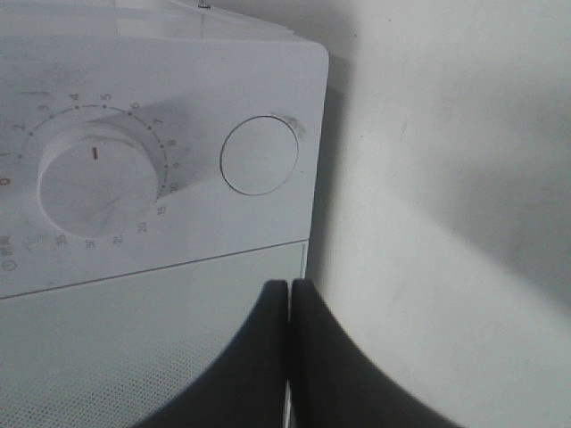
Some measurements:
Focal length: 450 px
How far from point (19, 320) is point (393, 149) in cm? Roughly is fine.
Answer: About 16 cm
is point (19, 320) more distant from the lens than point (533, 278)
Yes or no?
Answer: Yes
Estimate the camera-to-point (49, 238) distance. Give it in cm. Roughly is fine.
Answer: About 17 cm
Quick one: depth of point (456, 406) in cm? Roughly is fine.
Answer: About 16 cm
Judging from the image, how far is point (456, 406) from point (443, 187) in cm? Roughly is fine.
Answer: About 8 cm
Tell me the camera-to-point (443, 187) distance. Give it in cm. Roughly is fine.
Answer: About 16 cm
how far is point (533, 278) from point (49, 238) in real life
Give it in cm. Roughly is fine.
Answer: About 16 cm
